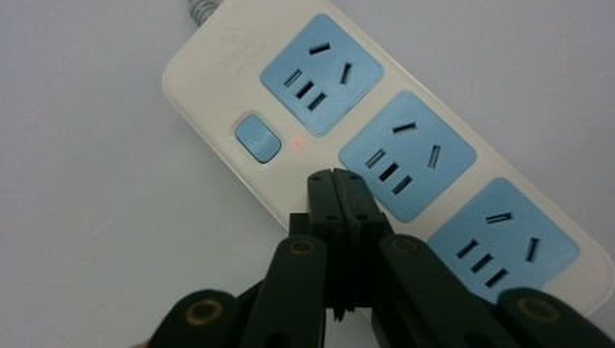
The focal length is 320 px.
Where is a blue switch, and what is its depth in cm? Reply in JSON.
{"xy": [257, 138], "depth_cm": 11.8}
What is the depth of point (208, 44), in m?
0.123
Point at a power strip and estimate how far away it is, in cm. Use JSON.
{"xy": [295, 97], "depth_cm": 11.6}
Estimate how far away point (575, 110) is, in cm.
12.7
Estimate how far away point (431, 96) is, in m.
0.107
